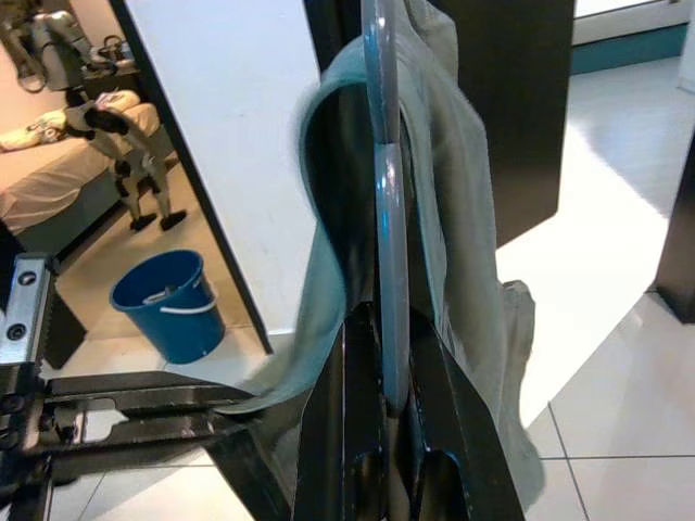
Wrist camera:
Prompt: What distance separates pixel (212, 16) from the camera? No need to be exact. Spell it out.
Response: Eighty-three centimetres

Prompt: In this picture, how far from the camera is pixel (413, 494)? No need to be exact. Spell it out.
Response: Seven centimetres

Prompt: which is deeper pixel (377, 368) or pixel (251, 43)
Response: Pixel (251, 43)

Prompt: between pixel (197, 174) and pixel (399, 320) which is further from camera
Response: Pixel (197, 174)

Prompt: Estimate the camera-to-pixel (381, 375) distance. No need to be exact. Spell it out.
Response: Seven centimetres

